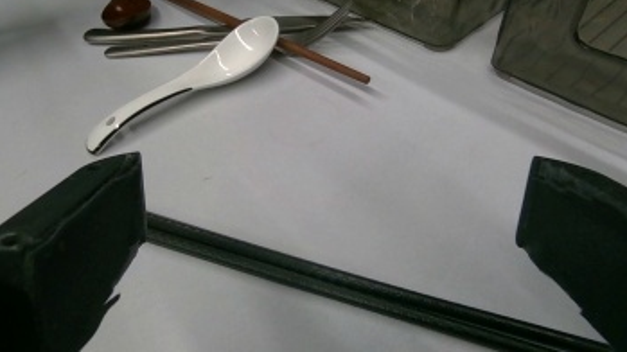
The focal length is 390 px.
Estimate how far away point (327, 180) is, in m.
0.182
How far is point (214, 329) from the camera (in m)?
0.144
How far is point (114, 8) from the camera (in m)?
0.311
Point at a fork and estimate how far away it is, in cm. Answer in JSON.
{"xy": [121, 51], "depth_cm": 29.5}
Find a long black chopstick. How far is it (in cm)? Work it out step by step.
Location: (493, 329)
Endpoints: (370, 310), (378, 282)
Size in the image = √((378 - 370)² + (310 - 282)²) = 29 px
True size ≈ 1.0 cm
Depth = focal length · true size / size in the image = 390 · 1.0 / 29 = 13.4 cm
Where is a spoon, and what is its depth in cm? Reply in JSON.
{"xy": [241, 51], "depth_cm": 24.2}
